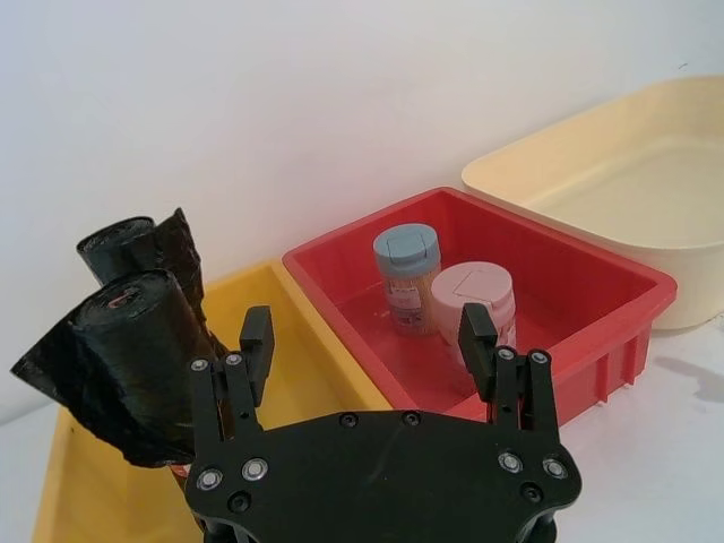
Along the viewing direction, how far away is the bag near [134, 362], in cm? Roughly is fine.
Close to 18 centimeters.
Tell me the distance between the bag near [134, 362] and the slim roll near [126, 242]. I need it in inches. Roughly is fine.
It's about 4 inches.
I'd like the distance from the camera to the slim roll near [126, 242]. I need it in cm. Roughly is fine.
Depth: 25 centimeters.
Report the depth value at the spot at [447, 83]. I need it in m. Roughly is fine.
Looks like 0.48 meters.
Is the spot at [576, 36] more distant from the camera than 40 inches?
nope
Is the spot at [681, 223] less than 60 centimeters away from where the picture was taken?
yep
